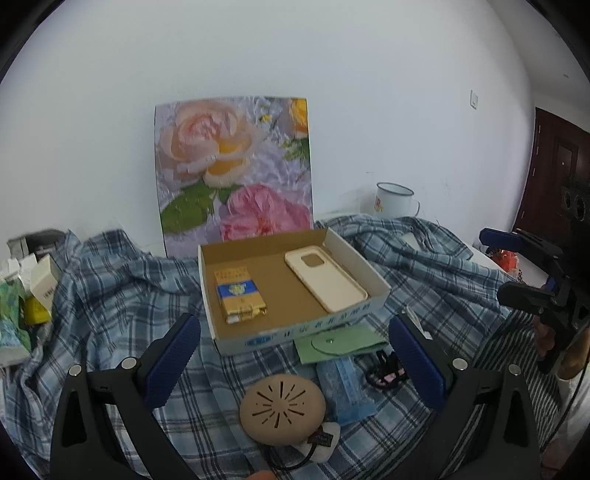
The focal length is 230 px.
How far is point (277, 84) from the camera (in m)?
0.39
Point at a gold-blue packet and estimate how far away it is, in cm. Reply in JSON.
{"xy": [240, 299], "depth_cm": 28.7}
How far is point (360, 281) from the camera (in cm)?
35.5
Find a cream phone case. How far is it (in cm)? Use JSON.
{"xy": [335, 289], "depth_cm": 34.0}
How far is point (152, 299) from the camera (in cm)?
27.9
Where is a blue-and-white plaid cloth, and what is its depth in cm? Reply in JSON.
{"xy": [120, 297], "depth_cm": 27.6}
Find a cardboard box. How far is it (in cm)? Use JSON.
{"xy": [294, 315], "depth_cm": 29.4}
